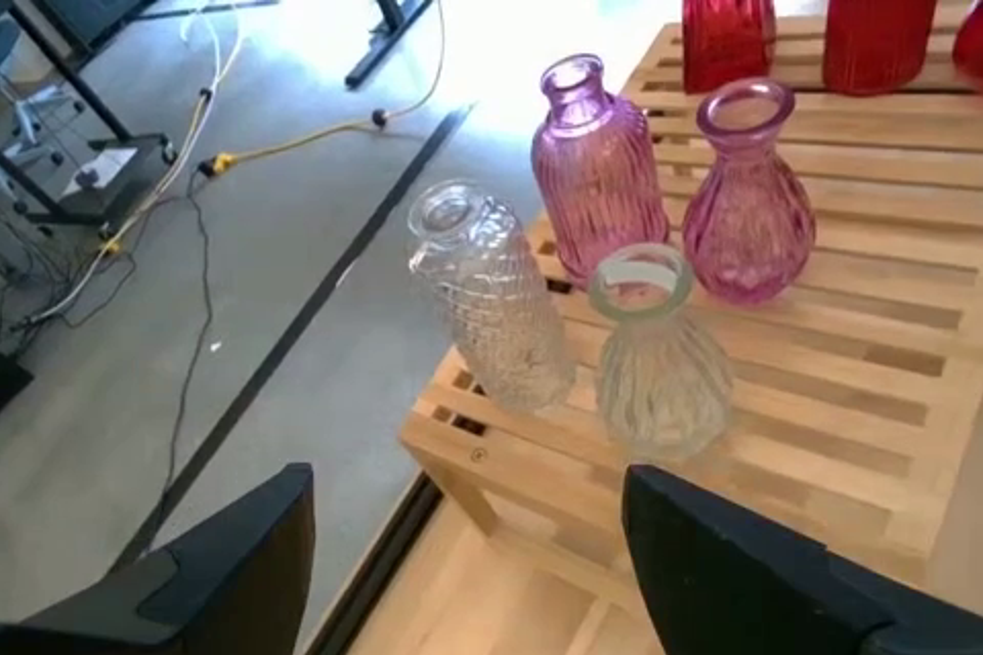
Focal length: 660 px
**If you removed whichever of the ribbed pink vase near (594, 162) or the red vase near (877, 29) is further right in the image, which would remain?**
the ribbed pink vase

**Would tapping the red vase near (877, 29) from the left move it closer to the middle of the image?**
no

